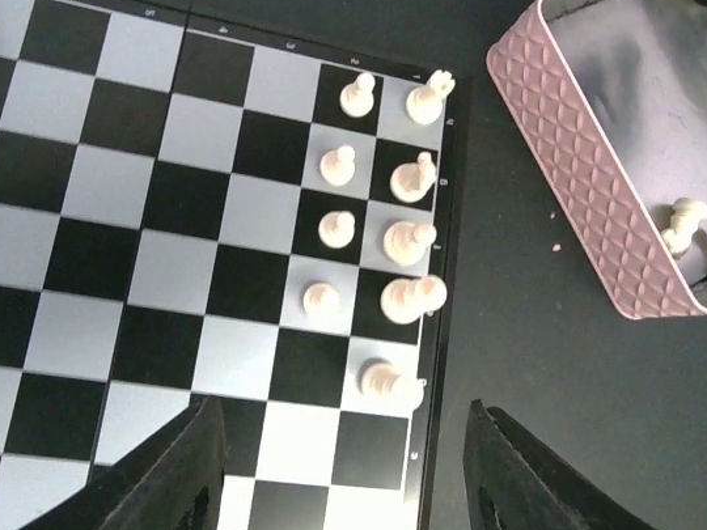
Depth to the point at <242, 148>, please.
Depth: 22.8 centimeters.
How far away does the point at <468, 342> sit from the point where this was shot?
It's about 25.7 centimeters away.
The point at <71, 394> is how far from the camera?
I'd say 19.9 centimeters.
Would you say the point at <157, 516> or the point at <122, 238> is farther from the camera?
The point at <122, 238> is the farther one.
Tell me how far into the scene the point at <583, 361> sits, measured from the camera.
Roughly 27.0 centimeters from the viewpoint.
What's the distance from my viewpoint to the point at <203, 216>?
Depth: 22.0 centimeters.
